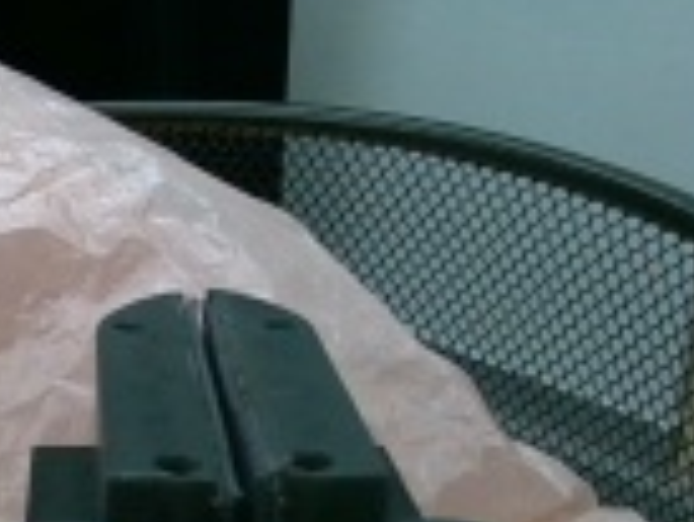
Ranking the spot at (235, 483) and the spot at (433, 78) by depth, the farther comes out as the spot at (433, 78).
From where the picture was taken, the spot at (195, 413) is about 0.09 meters away.
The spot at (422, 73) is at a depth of 1.79 meters.
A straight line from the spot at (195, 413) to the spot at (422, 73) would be 1.73 meters long.
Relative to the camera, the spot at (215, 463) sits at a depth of 0.09 meters.
